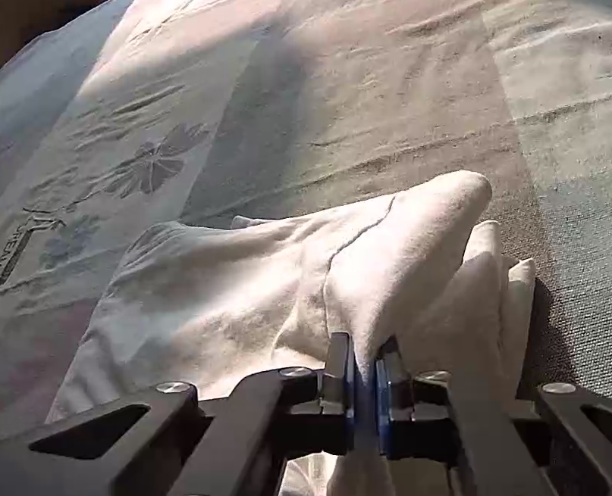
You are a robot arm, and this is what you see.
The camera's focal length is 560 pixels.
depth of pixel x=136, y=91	26.7 inches
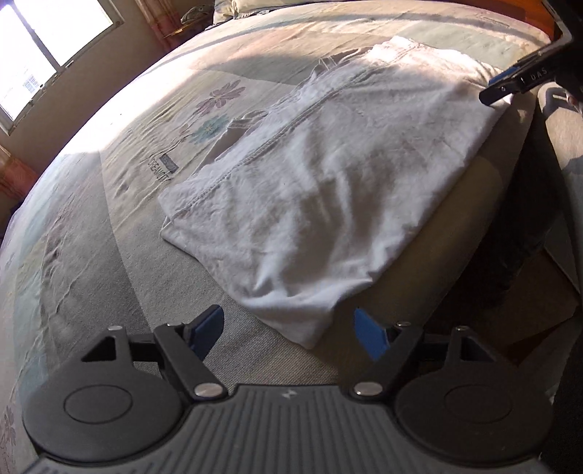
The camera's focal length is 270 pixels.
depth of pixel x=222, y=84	18.8 inches
